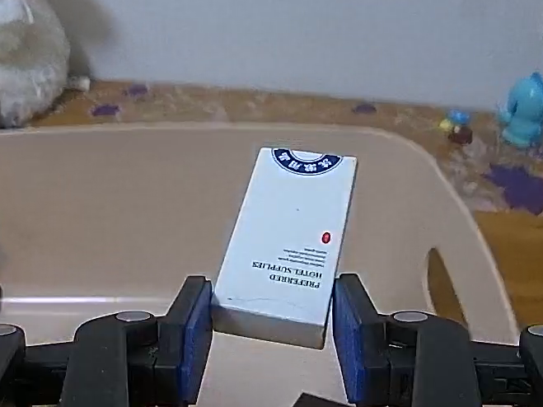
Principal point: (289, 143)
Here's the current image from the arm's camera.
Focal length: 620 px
1. Give the small blue figurine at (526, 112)'s coordinates in the camera frame, in cm, with axes x right, y down, z forward.
(23.5, -3.4, 54.8)
